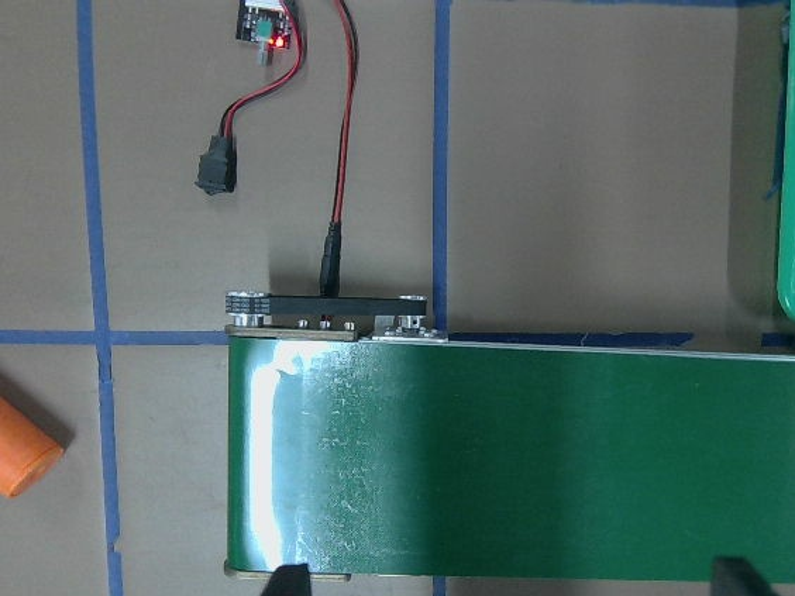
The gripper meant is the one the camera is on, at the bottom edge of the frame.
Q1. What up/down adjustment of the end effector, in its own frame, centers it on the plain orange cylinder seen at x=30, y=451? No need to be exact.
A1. The gripper's vertical error to the plain orange cylinder seen at x=30, y=451, expressed in its own frame, is 5 cm down.

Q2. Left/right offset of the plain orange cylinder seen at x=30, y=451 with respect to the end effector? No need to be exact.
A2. 31 cm left to line up with the plain orange cylinder seen at x=30, y=451.

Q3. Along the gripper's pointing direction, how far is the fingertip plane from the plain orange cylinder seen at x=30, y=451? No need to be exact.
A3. Approximately 29 cm.

